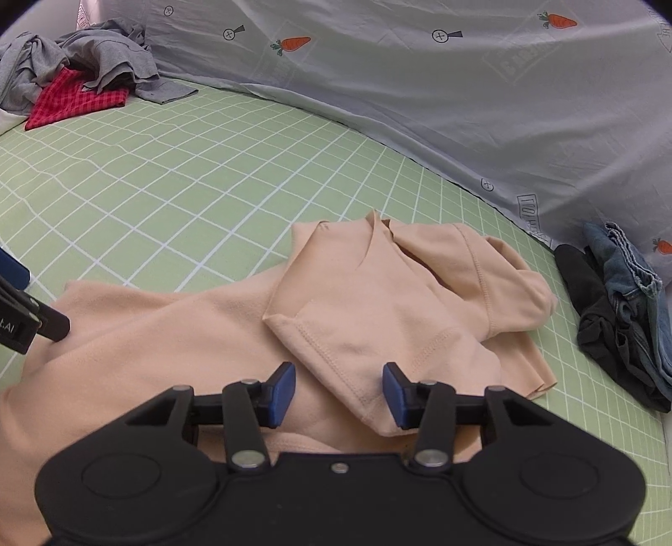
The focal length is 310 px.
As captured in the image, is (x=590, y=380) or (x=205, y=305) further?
(x=590, y=380)

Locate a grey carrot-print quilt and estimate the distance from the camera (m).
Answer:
(420, 105), 0.475 m

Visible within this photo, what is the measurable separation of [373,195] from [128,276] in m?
0.292

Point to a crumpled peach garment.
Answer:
[369,310]

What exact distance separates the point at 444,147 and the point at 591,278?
1.103 feet

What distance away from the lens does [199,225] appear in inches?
10.03

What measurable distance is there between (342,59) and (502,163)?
0.337 metres

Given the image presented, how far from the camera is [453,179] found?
51.8 cm

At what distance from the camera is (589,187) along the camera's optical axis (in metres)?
0.410

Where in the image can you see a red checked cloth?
[71,100]

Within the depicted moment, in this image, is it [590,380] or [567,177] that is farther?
[567,177]

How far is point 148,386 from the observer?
0.119 meters

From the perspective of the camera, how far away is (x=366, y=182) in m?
0.399

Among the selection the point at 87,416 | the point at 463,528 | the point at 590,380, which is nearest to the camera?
the point at 463,528

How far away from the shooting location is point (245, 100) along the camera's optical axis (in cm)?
48.2

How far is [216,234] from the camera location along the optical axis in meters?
0.255

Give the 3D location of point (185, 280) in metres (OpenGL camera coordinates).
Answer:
(-0.117, 0.005, -0.215)

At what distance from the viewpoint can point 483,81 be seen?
1.336 ft

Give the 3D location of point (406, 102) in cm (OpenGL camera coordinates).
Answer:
(11.0, 32.4, -48.0)

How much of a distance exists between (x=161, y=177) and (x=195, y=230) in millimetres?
97
